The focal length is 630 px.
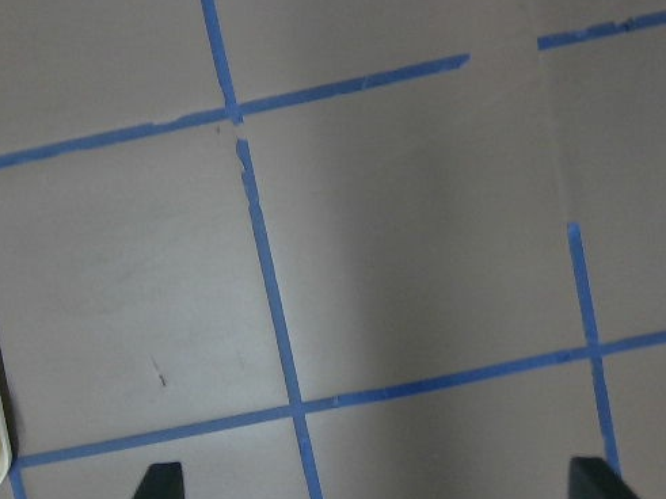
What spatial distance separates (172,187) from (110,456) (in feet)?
0.747

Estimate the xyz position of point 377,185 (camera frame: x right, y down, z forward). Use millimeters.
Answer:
(35, -50, 491)

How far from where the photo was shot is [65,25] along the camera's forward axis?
0.481 m

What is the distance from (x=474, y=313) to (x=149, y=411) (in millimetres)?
274

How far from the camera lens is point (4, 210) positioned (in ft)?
1.629

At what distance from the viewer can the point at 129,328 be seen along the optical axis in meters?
0.505

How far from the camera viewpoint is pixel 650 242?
1.621 ft

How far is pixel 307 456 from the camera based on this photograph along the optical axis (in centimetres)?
51.4

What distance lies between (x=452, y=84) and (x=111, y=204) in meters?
0.281

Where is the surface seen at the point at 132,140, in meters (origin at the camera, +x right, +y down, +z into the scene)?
(-0.157, -0.085, 0.490)

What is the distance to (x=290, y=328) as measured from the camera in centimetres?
50.4

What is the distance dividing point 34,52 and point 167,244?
180 millimetres

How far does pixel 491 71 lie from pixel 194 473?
39.9cm

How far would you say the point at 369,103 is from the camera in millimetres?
485

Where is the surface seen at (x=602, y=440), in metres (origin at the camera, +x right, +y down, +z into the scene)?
(0.218, 0.154, 0.511)

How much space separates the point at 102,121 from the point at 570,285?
389 mm

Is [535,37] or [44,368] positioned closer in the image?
[535,37]

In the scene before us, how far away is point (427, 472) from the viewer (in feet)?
1.690

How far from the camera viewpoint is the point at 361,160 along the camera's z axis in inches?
19.28
